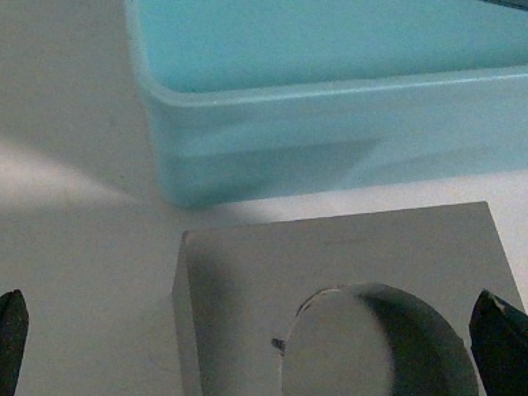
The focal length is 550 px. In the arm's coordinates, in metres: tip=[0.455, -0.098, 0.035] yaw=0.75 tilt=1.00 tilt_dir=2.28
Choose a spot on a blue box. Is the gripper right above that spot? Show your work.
Blue box: pixel (308, 58)
Where the gripper would land: (208, 339)
Gap right in the image ≈ 0.058 m
Gap up in the image ≈ 0.151 m
Image right, in the arm's axes = (cos(yaw), sin(yaw)) = (cos(0.75), sin(0.75)) = (0.732, 0.682)
Image up, in the arm's axes = (-sin(yaw), cos(yaw)) = (-0.682, 0.732)
Move = gap right · image right + gap up · image up = 0.058 · (0.732, 0.682) + 0.151 · (-0.682, 0.732) = (-0.061, 0.150) m
New position = tip + move = (0.455, -0.098) + (-0.061, 0.150) = (0.394, 0.052) m
Distance to move = √((-0.061)² + 0.150²) = 0.162 m
Lined up (within 0.02 m)? 0.162 ≥ 0.02, so no
